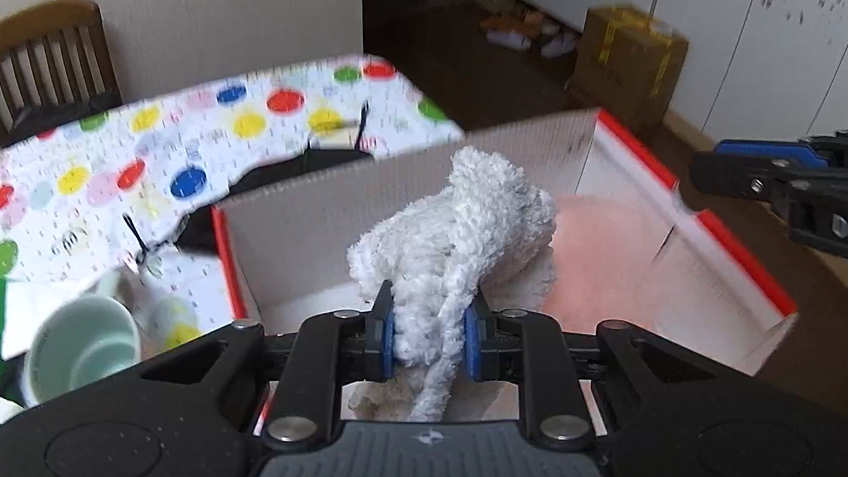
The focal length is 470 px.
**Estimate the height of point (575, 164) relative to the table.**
Its height is 5.9cm.

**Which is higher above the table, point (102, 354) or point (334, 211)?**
It's point (334, 211).

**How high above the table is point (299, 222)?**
Its height is 7.6cm.

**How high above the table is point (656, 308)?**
Its height is 1.5cm.

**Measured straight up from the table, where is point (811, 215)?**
It's 20.9cm up.

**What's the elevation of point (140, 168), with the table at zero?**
It's 0.0cm up.

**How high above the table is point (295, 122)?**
It's 0.0cm up.

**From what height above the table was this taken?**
It's 28.1cm up.

